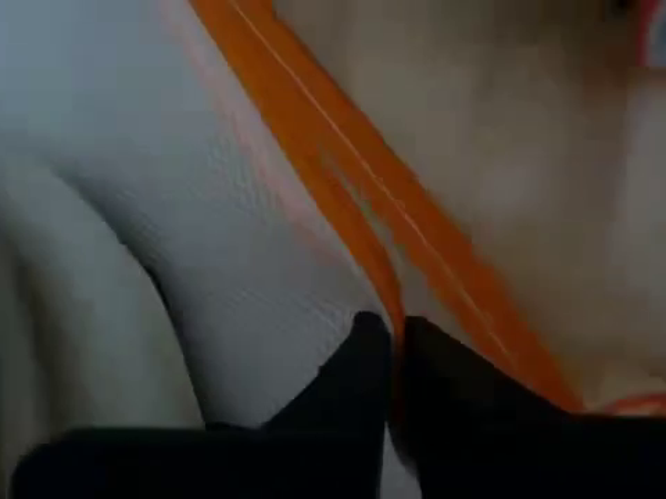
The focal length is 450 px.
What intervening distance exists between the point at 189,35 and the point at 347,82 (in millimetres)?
67

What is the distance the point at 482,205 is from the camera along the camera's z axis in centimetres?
14.6

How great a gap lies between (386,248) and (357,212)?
16 millimetres

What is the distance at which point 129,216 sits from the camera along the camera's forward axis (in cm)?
18.3

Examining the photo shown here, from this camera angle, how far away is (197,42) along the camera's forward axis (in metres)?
0.173

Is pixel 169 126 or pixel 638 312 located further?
pixel 169 126

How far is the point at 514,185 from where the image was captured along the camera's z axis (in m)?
0.144

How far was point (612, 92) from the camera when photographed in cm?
13.6

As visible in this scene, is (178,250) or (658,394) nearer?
(658,394)

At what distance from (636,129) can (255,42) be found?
132 millimetres

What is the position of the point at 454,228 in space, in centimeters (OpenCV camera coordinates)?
(4.1, -0.7, 14.9)

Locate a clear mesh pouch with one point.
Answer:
[174,208]

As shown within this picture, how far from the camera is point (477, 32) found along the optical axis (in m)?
0.147

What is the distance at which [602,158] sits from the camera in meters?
0.137

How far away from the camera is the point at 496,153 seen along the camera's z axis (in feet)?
0.477

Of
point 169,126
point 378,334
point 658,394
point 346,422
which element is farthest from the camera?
point 169,126

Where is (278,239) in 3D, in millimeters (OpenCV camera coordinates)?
(-20, -4, 168)

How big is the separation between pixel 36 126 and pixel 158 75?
2.40 inches
